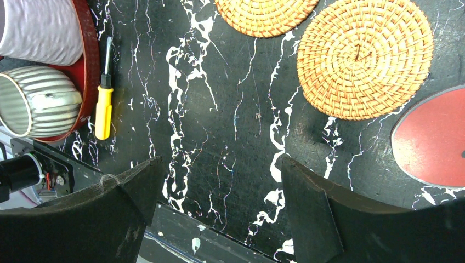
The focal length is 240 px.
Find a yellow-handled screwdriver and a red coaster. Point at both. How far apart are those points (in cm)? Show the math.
Yellow-handled screwdriver: at (103, 107), depth ~ 32.9 cm
Red coaster: at (433, 139), depth ~ 18.4 cm
Difference in the image plane ~ 34.1 cm
Depth difference = 32.9 - 18.4 = 14.5 cm
Distance = sqrt(difference in the image plane**2 + depth difference**2) = sqrt(34.1**2 + 14.5**2) = 37.1 cm
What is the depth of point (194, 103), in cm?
27.7
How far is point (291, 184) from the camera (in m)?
0.124
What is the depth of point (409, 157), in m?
0.194
